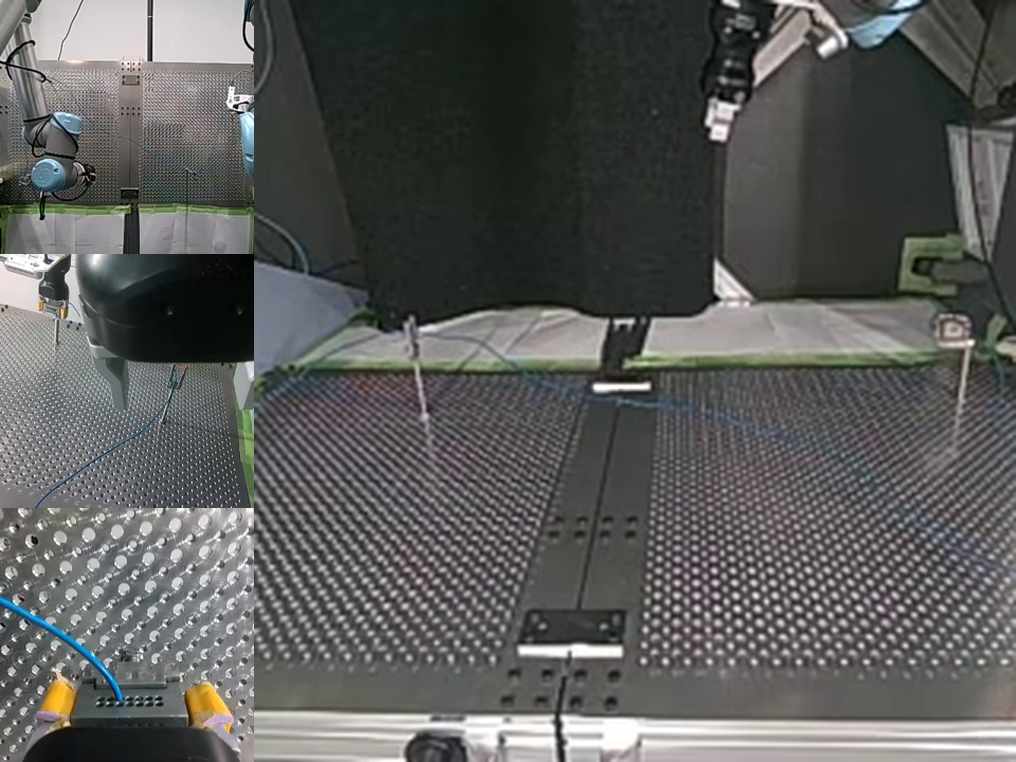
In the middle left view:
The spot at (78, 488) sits 59.7 cm from the camera.
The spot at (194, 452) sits 71.6 cm from the camera.
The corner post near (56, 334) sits 96.9 cm from the camera.
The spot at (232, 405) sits 88.6 cm from the camera.
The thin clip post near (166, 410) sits 76.4 cm from the camera.
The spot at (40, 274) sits 75.3 cm from the camera.
